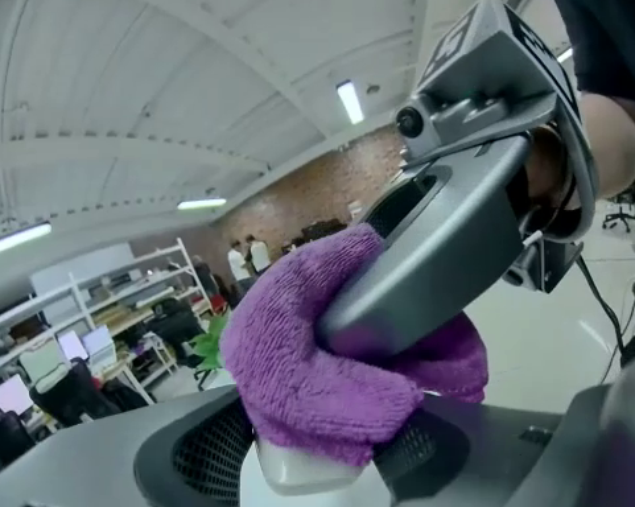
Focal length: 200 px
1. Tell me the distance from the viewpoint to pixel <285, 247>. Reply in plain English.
Relative to the camera, pixel <285, 247> sits at a depth of 457.4 centimetres.
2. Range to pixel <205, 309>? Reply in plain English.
Pixel <205, 309> is at a depth of 331.6 centimetres.
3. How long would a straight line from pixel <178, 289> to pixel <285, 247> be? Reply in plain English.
A straight line from pixel <178, 289> to pixel <285, 247> would be 242.8 centimetres long.
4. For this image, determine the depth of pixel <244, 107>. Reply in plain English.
The distance between the lens and pixel <244, 107> is 226.6 centimetres.
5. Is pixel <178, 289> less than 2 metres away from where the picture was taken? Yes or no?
No.
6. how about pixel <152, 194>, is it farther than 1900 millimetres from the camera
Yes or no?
Yes.
